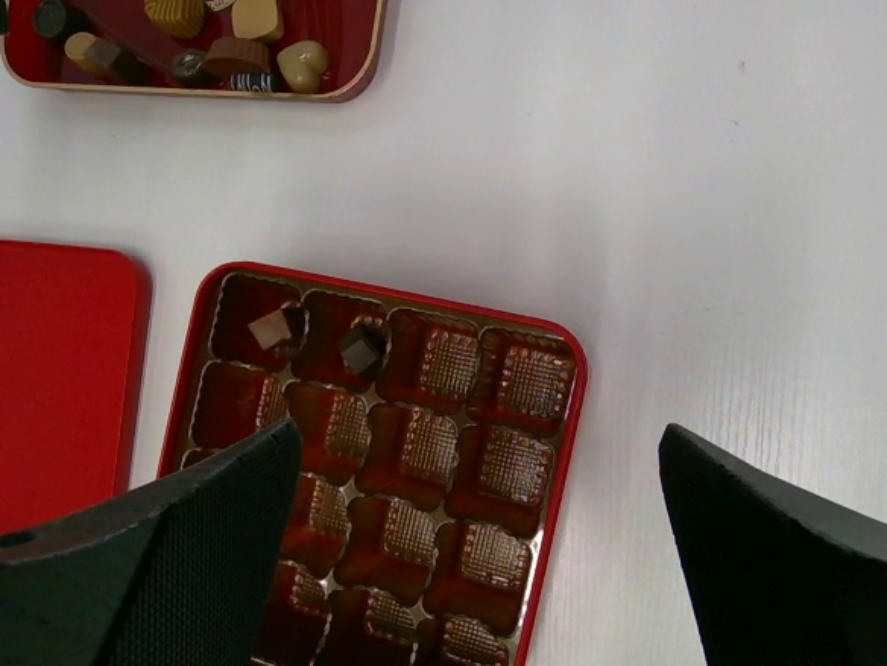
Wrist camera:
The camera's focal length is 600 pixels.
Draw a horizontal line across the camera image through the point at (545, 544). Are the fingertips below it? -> No.
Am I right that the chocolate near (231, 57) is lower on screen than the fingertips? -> No.
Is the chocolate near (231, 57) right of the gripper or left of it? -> Left, judging by the image.
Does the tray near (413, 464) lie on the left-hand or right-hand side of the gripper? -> I'm going with left.
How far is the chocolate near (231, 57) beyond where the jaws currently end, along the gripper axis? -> Roughly 9.7 inches.
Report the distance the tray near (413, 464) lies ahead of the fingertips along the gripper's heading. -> Approx. 2.8 inches.
